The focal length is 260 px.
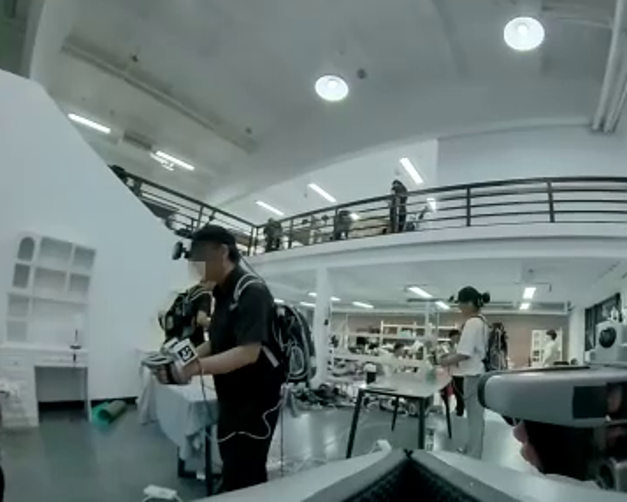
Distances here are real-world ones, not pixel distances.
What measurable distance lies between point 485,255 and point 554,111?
125.55 inches

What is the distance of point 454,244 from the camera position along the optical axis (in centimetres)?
391.9

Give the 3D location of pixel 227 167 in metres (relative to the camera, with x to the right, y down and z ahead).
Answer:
(-2.698, -2.595, 8.772)

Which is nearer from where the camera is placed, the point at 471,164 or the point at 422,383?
the point at 422,383

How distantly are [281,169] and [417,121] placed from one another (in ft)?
12.53

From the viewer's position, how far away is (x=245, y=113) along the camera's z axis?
22.110 feet

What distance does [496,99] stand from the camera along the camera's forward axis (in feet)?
13.99

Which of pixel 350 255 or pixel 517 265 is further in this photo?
pixel 350 255

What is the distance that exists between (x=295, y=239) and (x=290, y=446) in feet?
16.50

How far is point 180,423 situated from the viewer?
135.8cm

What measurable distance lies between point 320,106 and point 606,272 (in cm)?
697.6

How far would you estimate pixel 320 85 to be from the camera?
15.098ft

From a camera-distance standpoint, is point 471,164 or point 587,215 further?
point 471,164

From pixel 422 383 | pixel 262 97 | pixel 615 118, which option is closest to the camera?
pixel 422 383

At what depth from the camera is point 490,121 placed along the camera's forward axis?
14.067ft

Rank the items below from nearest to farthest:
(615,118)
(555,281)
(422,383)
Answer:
(422,383) → (615,118) → (555,281)

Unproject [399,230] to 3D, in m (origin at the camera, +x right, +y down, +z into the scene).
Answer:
(1.642, -0.441, 5.126)

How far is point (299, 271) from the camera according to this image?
612.7cm

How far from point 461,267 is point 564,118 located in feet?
11.32

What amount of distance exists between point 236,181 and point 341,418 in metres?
7.64

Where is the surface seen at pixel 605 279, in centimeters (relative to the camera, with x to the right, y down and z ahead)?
(544.5, 18.0, 313.8)

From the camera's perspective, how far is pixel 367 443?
2471 millimetres

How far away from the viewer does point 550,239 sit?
291.9 centimetres
